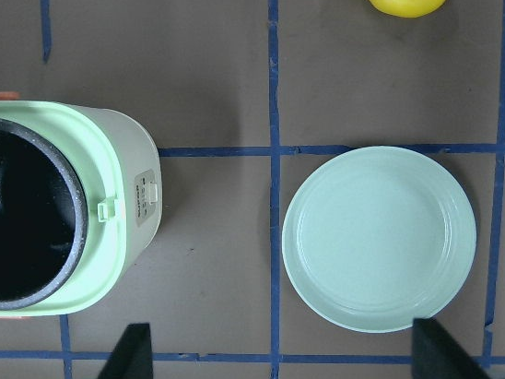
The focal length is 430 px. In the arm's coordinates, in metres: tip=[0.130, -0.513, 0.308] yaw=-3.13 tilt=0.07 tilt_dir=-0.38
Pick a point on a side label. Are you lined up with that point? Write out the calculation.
Side label: at (146, 199)
Going straight down, the gripper lands at: (276, 207)
Gap right in the image ≈ -0.115 m
Gap up in the image ≈ 0.023 m
Image right, in the arm's axes = (cos(yaw), sin(yaw)) = (cos(-3.13), sin(-3.13)) = (-1.000, -0.012)
Image up, in the arm's axes = (-sin(yaw), cos(yaw)) = (0.012, -1.000)
Move = gap right × image right + gap up × image up = -0.115 × (-1.000, -0.012) + 0.023 × (0.012, -1.000) = (0.115, -0.022) m
Goal = tip + move = (0.130, -0.513) + (0.115, -0.022) = (0.245, -0.535) m
Length of the move = √(0.115² + (-0.022)²) = 0.117 m
Lined up (within 0.02 m)? 0.117 ≥ 0.02, so no
